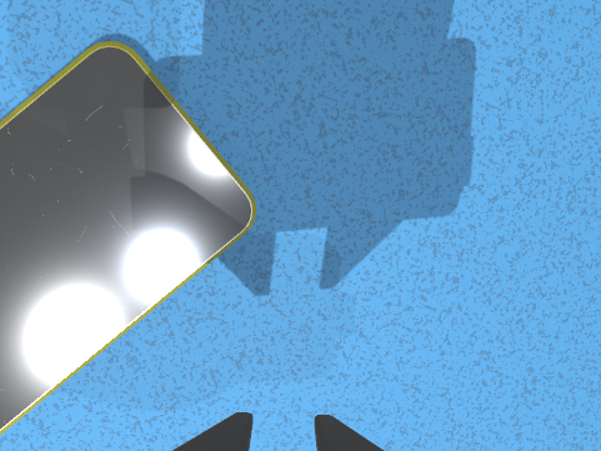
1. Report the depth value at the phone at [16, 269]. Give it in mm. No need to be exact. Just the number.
185
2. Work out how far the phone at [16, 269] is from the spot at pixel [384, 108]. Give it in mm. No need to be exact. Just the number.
136
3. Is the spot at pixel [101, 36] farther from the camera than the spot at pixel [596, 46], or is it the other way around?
spot at pixel [596, 46]
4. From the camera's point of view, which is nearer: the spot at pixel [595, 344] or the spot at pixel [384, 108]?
spot at pixel [384, 108]
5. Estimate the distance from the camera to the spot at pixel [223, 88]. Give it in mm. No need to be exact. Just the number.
196
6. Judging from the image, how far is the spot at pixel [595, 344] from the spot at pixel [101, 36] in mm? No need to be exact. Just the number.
223
